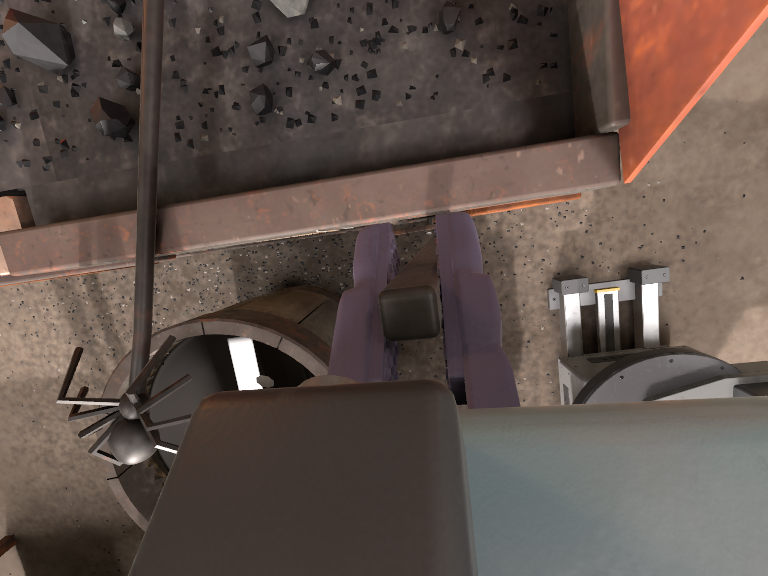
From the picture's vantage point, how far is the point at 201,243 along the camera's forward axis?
0.22 meters

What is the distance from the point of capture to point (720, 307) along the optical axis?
0.96 metres

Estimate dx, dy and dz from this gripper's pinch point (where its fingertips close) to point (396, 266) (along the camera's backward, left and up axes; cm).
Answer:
(0.5, 0.0, -0.9)

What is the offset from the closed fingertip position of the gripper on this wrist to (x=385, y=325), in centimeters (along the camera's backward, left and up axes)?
(4.0, 0.4, -2.5)

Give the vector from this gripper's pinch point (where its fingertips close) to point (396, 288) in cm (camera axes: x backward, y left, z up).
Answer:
(4.1, 0.2, -1.6)

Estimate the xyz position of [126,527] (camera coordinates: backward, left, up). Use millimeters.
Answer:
(-1213, 889, -827)

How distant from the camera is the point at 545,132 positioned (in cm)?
22.5

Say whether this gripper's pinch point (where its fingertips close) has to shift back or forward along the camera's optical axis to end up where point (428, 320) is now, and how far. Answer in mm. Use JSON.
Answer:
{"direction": "back", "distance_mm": 42}

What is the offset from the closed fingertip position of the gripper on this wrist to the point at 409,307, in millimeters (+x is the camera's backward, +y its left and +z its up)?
(42, -1, -20)

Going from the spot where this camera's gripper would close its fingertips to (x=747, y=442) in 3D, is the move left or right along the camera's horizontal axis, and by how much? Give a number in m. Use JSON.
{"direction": "right", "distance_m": 0.041}

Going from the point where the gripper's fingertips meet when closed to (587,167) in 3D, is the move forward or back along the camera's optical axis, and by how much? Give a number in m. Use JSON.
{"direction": "forward", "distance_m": 0.083}

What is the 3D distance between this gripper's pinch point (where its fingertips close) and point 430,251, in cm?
5.2

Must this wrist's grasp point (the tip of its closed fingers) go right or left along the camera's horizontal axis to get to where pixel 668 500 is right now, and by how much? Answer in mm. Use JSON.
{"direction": "right", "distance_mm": 30}

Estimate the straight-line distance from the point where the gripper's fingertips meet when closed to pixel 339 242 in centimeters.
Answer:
89.8

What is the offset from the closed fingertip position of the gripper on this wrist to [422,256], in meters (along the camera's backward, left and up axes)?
(-0.029, -0.012, -0.003)

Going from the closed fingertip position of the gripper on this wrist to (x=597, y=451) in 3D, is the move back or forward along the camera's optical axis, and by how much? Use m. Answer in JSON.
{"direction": "back", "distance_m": 0.070}

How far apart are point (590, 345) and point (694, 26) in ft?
3.33

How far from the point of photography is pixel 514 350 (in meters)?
1.02

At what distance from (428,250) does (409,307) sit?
10.3 cm
